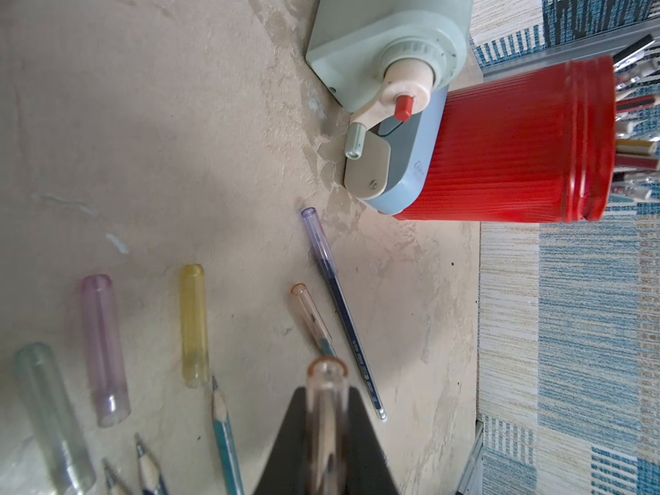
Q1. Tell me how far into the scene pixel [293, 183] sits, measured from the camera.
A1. Measured from the camera, pixel [293, 183] is 18.0 cm away.

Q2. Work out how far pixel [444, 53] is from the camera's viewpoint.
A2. Looking through the camera, pixel [444, 53] is about 15.0 cm away.

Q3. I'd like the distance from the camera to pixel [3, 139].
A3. The camera is separated from pixel [3, 139] by 8.6 cm.

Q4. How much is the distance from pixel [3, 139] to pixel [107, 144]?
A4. The actual distance between pixel [3, 139] and pixel [107, 144] is close to 2.6 cm.

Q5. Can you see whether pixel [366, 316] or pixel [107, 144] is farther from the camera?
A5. Seen from the camera, of pixel [366, 316] and pixel [107, 144] the further one is pixel [366, 316].

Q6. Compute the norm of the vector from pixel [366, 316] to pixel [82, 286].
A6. Taking depth into account, pixel [366, 316] and pixel [82, 286] are 19.5 cm apart.

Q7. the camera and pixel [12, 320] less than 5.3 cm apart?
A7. nope

